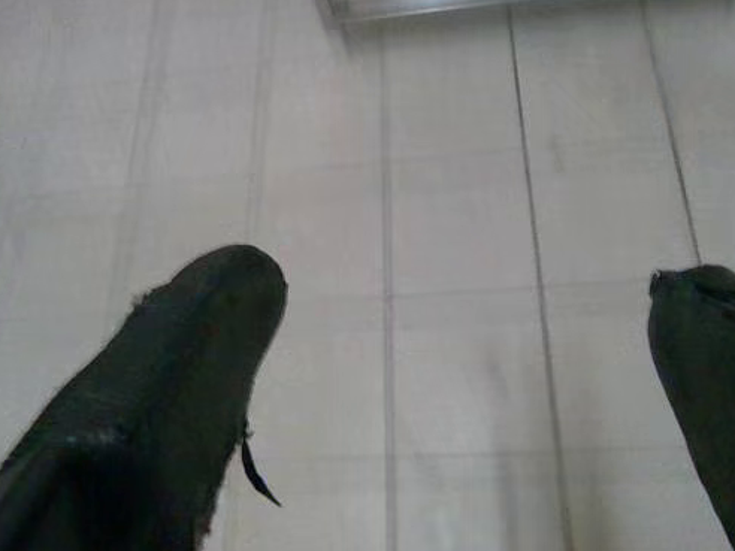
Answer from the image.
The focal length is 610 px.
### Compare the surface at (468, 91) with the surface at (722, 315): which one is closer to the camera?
surface at (722, 315)

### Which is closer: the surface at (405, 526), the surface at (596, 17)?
surface at (405, 526)

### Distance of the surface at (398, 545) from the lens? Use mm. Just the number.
690

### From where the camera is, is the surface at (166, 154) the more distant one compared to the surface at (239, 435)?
Yes

